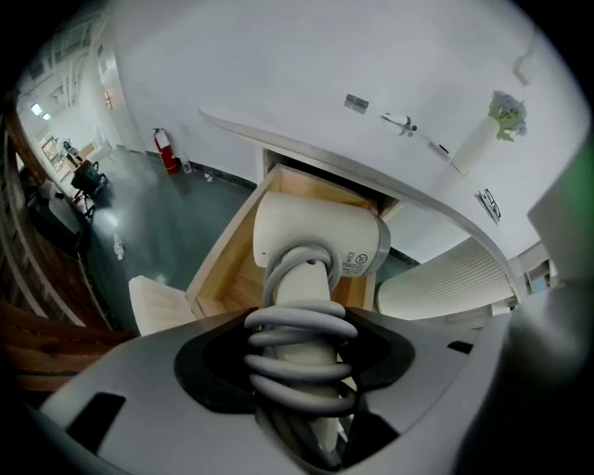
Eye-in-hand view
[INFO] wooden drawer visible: YES.
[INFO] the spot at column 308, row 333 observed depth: 6.3 cm.
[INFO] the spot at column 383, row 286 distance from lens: 84.1 cm.
